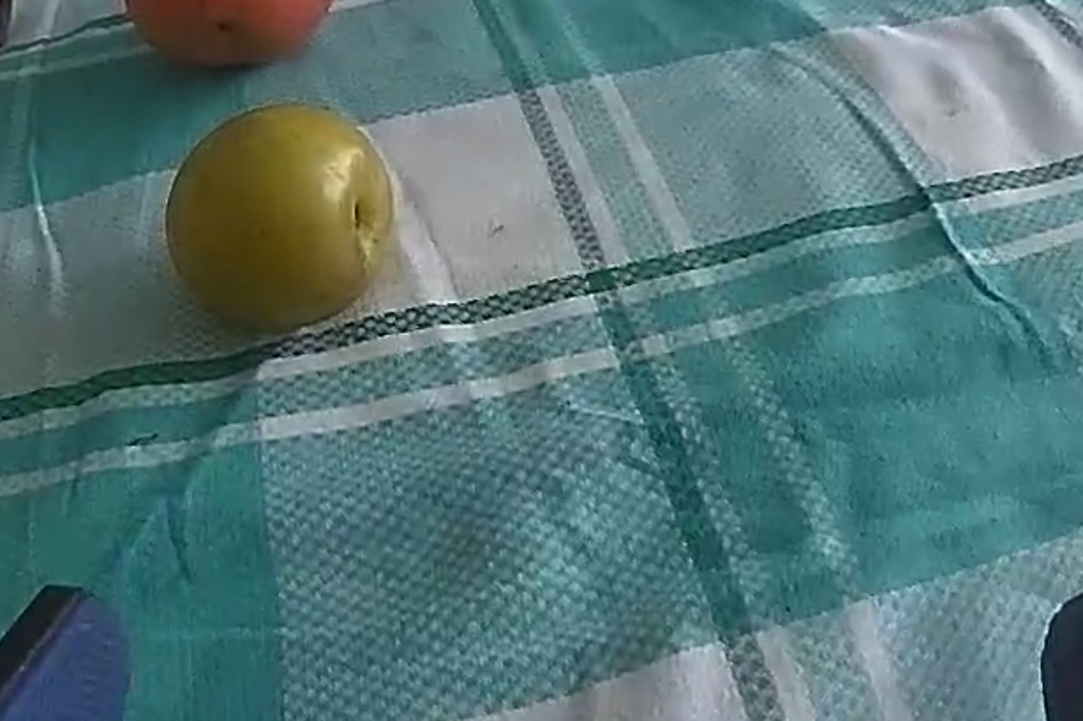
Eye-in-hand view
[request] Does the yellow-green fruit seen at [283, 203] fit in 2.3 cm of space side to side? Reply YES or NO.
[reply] NO
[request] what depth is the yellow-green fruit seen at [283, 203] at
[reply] The range from the camera to the yellow-green fruit seen at [283, 203] is 21.4 cm.
